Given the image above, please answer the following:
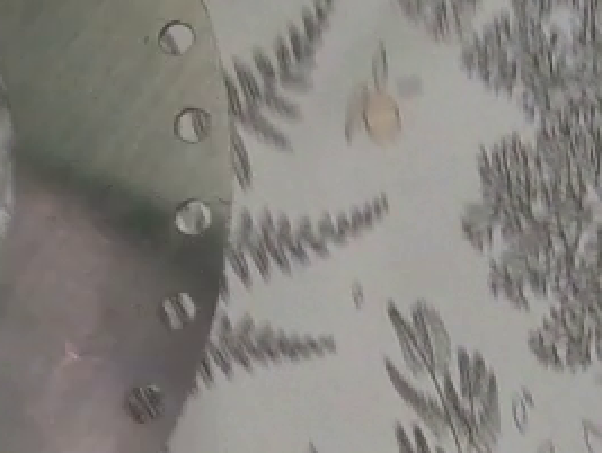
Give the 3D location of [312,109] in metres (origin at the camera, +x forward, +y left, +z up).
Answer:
(0.165, -0.002, 0.021)

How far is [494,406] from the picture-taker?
169 millimetres

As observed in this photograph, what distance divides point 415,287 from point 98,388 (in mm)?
62

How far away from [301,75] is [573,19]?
6.0cm

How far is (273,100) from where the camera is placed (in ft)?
0.536

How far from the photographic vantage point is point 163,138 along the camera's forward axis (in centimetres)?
15.4

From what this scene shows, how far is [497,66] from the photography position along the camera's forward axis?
0.179 metres

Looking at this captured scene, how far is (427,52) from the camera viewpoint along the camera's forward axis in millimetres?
175

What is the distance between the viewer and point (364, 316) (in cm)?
16.3

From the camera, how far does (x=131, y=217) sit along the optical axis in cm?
15.0

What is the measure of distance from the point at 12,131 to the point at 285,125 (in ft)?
0.159

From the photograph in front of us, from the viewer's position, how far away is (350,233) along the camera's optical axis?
6.48 inches

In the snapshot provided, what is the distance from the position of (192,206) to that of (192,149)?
10 mm

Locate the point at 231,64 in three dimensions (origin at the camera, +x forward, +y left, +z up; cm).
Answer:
(16.2, 1.3, 2.9)

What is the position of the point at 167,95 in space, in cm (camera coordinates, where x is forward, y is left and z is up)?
(15.6, 2.4, 2.3)

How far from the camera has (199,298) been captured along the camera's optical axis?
0.499 feet

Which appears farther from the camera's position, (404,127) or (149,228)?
(404,127)
